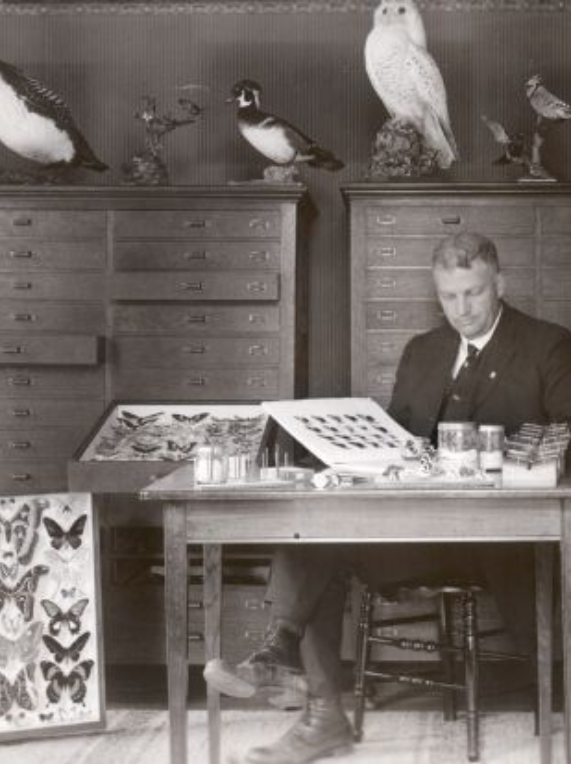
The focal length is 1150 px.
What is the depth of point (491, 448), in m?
3.14
